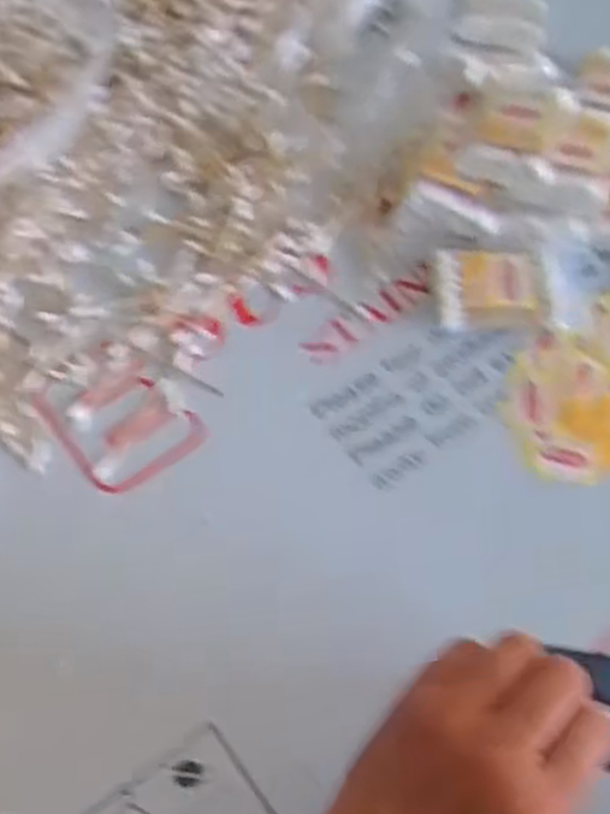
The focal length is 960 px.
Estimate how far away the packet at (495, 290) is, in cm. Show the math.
Edges: (432, 290), (542, 290)
True span: about 6.7 cm
Span in the image = 542 - 432 = 110 px
Distance = focal length * true span / span in the image = 960 * 6.7 / 110 = 58.5 cm
